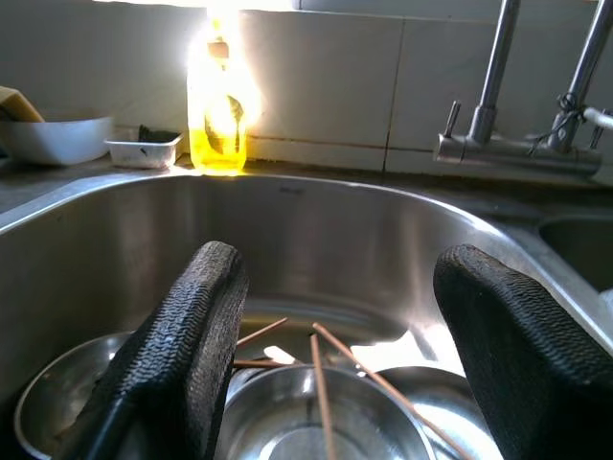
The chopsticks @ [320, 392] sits 14 inches from the camera.
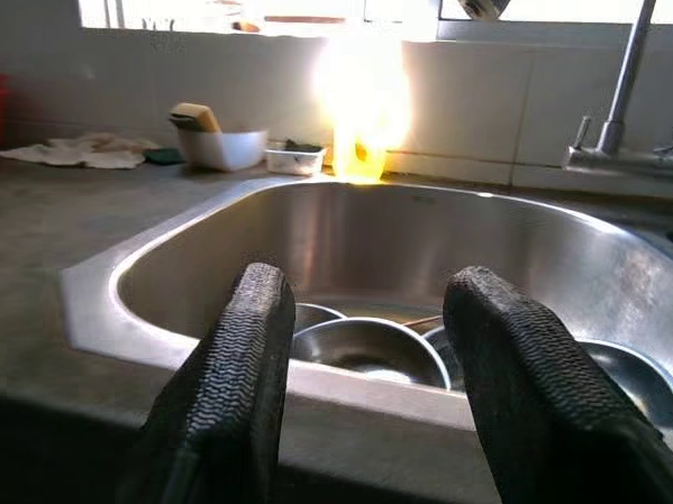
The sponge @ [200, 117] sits 24 inches from the camera.
